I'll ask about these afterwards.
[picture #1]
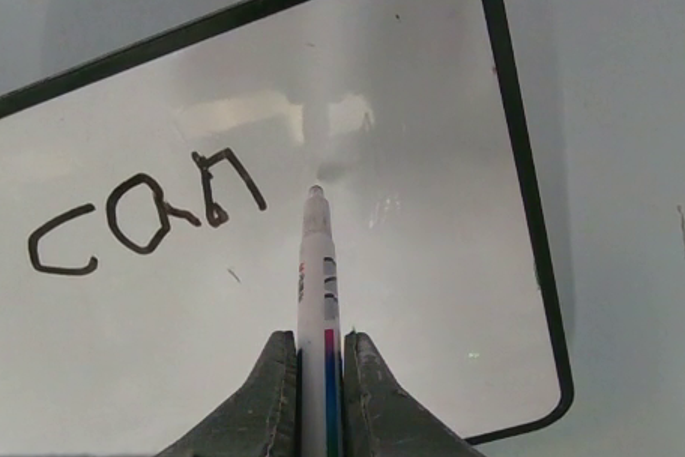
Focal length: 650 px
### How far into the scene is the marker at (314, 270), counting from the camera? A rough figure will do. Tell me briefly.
Maybe 16 cm.

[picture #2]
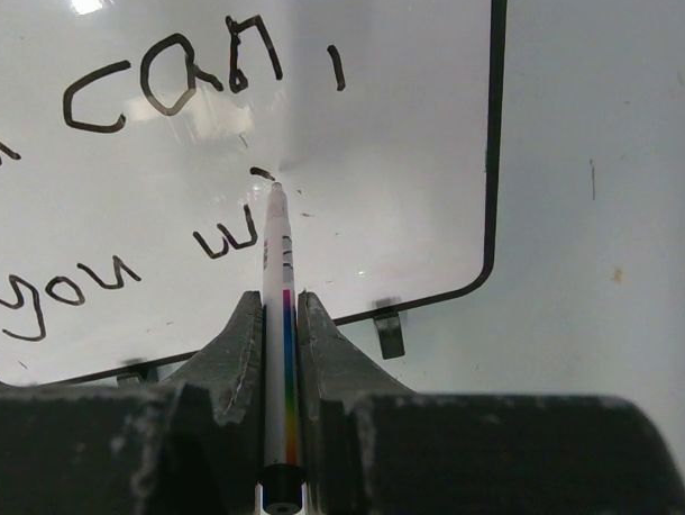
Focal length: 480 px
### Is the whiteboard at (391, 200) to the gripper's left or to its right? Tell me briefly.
The answer is right.

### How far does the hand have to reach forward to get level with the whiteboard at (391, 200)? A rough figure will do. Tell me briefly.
Looks like 8 cm.

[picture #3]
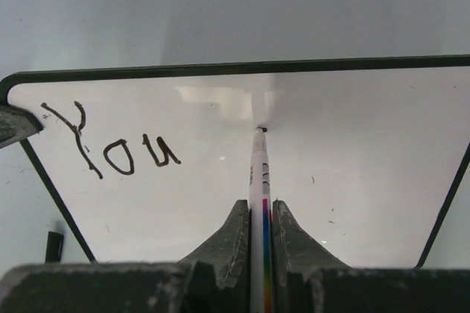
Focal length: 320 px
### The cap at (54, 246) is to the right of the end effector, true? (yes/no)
No.

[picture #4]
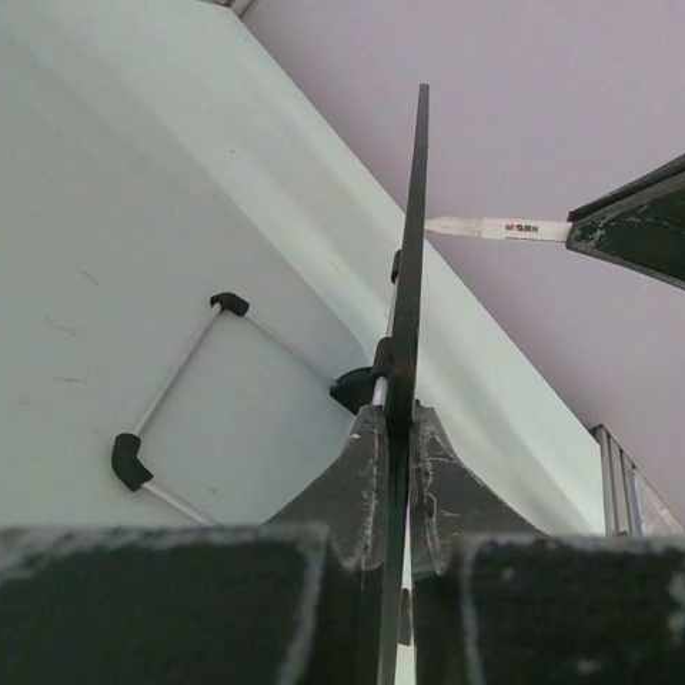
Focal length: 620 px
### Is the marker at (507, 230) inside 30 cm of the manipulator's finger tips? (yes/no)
Yes.

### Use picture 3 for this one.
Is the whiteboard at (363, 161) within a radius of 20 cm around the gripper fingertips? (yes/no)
Yes.

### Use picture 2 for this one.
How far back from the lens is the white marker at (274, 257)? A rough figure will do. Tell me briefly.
I'd say 15 cm.

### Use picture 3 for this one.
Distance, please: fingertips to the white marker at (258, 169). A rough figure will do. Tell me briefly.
Something like 2 cm.

